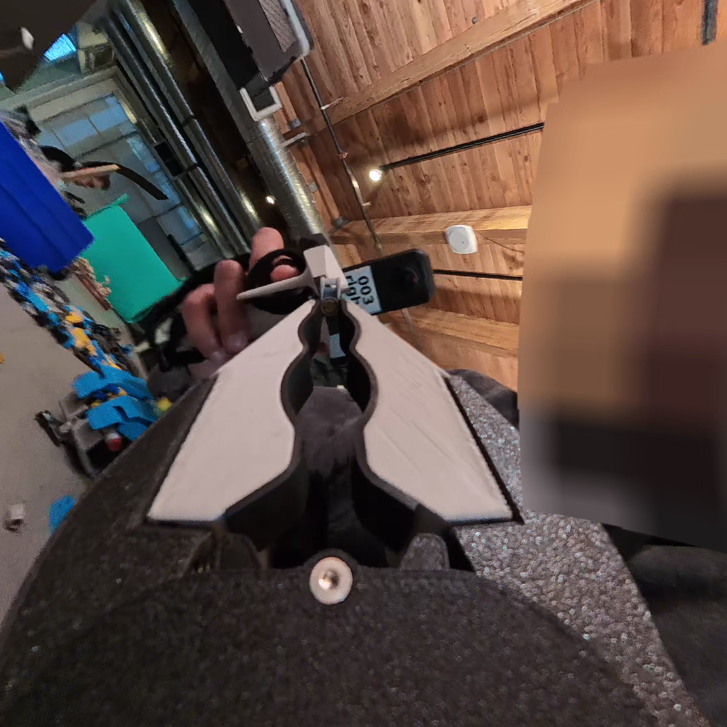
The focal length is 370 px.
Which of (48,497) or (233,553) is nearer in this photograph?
(233,553)

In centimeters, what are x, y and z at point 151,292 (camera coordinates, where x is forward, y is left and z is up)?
(145.0, 87.1, 29.8)

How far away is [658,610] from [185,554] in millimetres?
304

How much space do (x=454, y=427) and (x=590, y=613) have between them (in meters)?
0.036

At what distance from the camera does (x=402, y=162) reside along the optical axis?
3420 mm

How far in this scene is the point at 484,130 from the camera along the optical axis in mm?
2770

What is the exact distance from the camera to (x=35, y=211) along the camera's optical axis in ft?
1.561

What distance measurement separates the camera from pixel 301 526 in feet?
1.273

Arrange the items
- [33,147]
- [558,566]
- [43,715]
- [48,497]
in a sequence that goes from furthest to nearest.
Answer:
[33,147], [48,497], [558,566], [43,715]

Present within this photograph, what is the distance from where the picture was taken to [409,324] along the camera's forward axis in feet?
14.871

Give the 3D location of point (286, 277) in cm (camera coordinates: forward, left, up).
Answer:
(21.2, 4.5, 5.2)

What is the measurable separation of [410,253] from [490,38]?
2510mm

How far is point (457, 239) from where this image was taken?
306.6 cm

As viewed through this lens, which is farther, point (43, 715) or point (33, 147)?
point (33, 147)

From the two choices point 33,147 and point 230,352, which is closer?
point 230,352

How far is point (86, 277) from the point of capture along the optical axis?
43.59 inches

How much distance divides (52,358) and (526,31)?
2966mm

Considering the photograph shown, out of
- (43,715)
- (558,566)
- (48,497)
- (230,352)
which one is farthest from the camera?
(230,352)

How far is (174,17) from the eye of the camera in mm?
4261

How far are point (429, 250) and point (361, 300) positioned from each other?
378.3 centimetres

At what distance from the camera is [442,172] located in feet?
10.790

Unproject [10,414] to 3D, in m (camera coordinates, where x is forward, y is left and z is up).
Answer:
(0.208, 0.209, -0.029)

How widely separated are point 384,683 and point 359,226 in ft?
15.455
